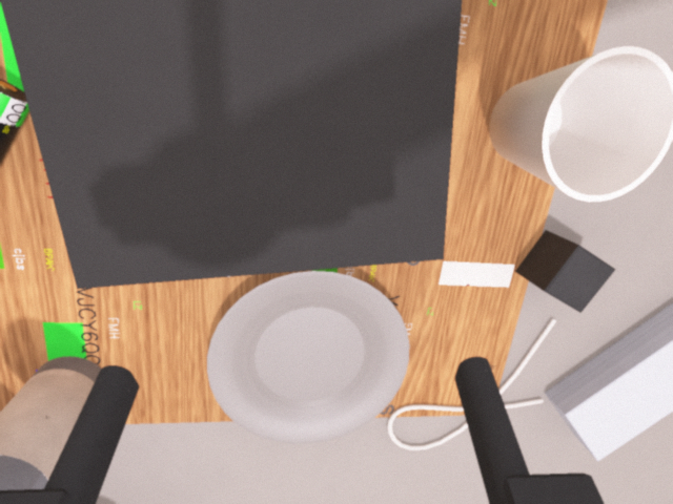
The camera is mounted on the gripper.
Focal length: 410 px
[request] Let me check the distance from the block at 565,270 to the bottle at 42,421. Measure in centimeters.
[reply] 34.0 centimetres
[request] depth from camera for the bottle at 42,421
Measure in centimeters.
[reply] 23.3 centimetres
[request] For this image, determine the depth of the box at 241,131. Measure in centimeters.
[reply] 19.5 centimetres
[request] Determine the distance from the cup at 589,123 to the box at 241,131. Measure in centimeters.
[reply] 21.8 centimetres
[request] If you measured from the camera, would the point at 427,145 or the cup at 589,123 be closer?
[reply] The point at 427,145
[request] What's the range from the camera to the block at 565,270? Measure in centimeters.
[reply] 28.0 centimetres
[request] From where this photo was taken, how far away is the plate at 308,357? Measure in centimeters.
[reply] 31.2 centimetres
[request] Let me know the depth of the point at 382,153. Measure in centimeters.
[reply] 20.9 centimetres
